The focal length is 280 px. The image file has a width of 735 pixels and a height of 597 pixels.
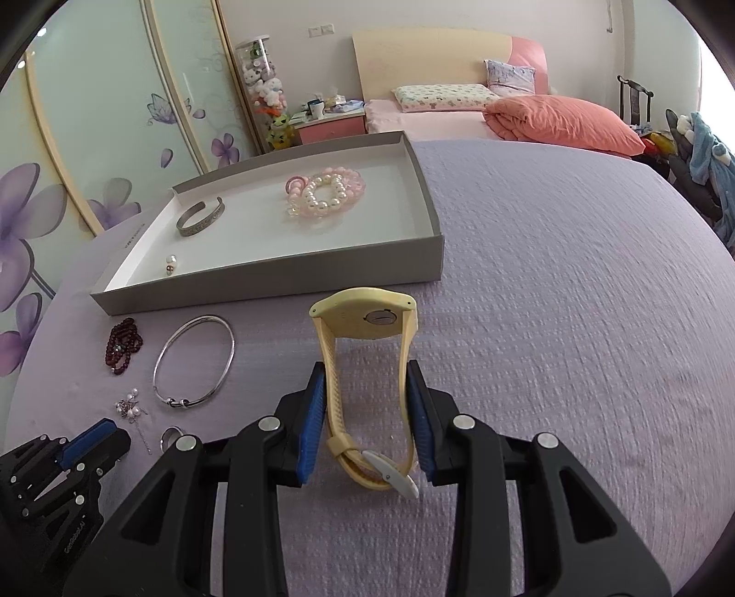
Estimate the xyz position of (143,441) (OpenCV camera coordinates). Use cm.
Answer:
(-14.4, 9.3, 12.2)

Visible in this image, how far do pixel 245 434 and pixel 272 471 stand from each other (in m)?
0.014

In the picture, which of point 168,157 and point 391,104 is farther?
point 391,104

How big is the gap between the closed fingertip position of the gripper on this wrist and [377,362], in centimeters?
1.5

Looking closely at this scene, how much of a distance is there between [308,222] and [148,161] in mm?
1195

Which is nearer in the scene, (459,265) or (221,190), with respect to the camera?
(459,265)

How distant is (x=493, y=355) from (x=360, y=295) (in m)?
0.077

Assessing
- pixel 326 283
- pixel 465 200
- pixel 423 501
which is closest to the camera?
pixel 423 501

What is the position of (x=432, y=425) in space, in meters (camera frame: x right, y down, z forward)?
(0.019, 0.037, 0.074)

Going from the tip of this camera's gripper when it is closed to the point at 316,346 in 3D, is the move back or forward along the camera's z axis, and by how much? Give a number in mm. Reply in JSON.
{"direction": "forward", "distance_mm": 26}

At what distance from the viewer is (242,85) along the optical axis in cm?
150.1

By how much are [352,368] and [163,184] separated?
133.3 cm

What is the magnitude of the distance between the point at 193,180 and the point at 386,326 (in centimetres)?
35.2

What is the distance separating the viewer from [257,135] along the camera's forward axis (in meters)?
1.847

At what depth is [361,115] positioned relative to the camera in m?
1.537

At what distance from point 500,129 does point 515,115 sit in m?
0.186

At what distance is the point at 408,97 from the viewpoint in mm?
1367

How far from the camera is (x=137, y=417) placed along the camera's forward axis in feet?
0.440

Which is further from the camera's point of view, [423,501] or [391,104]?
[391,104]

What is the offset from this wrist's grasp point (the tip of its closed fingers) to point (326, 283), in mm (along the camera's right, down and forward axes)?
(-25, -45, 40)

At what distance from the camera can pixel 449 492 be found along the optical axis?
9.6cm

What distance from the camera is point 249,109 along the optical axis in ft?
5.570

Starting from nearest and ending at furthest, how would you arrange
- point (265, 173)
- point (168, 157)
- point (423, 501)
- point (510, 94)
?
point (423, 501) → point (265, 173) → point (168, 157) → point (510, 94)

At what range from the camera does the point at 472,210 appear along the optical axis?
0.710ft

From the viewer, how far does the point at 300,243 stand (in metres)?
0.216

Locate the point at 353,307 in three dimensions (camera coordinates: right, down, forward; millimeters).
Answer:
(-5, 4, 119)

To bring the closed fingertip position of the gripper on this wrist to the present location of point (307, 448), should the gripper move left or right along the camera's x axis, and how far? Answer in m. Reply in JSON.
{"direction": "left", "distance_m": 0.018}
